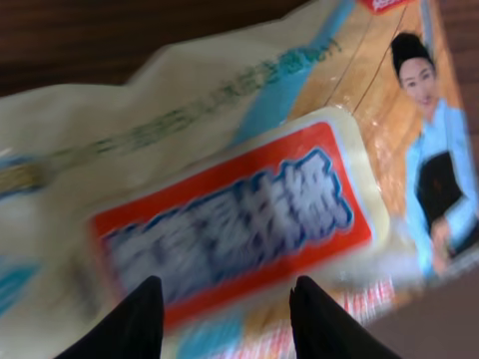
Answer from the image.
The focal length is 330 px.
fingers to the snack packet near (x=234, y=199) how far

Right now, the snack packet near (x=234, y=199) is 2.9 cm from the gripper tips.

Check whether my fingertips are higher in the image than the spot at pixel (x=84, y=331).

Yes.

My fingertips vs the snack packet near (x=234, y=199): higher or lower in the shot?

In the shot, the fingertips appear lower than the snack packet near (x=234, y=199).

